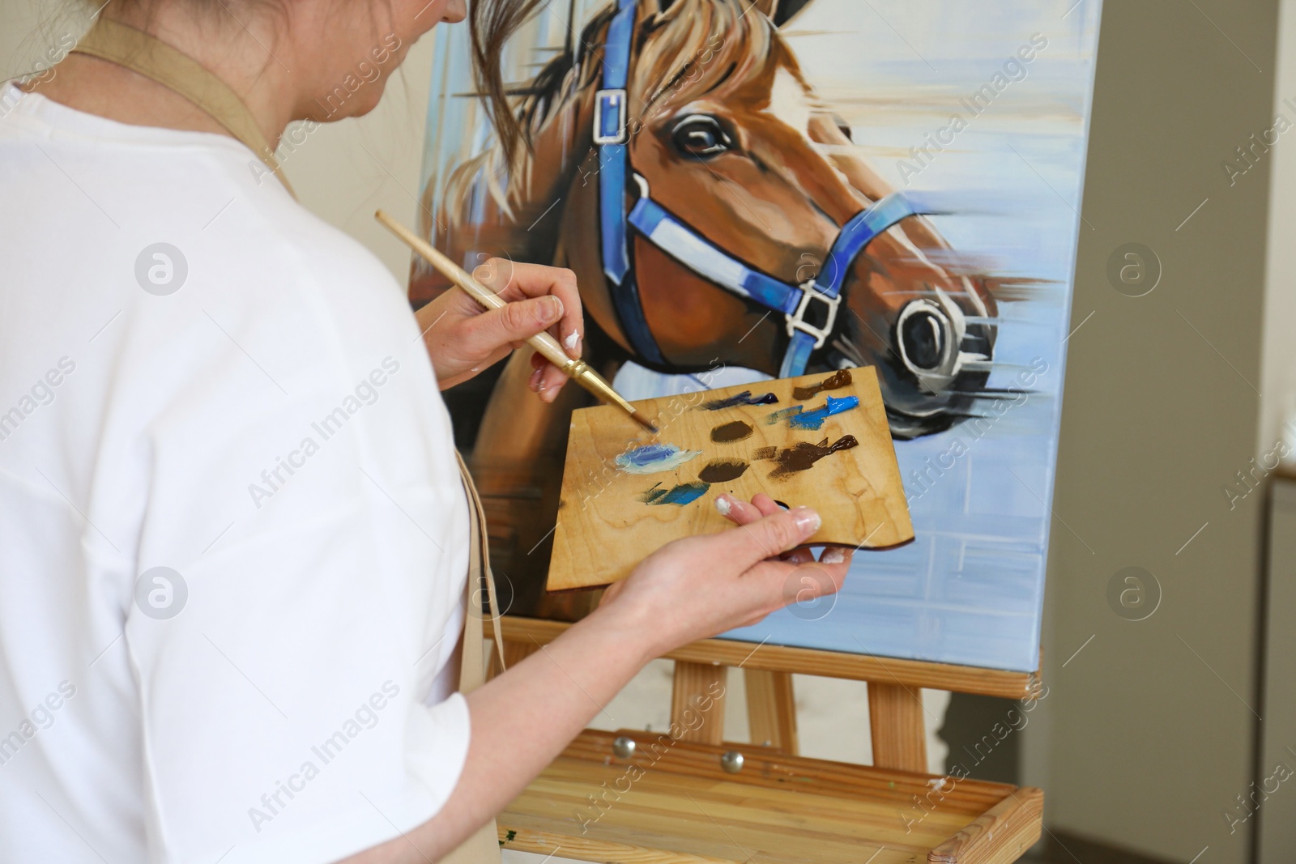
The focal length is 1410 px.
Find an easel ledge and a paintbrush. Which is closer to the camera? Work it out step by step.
Easel ledge: pixel (810, 662), depth: about 104.4 cm
Paintbrush: pixel (496, 304), depth: about 92.7 cm
Compare the depths: 92.7 < 104.4
Closer to the camera: paintbrush
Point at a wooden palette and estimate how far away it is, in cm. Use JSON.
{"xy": [722, 447], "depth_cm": 97.7}
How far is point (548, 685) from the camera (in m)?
0.64
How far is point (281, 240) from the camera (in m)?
0.58
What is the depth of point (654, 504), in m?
0.93
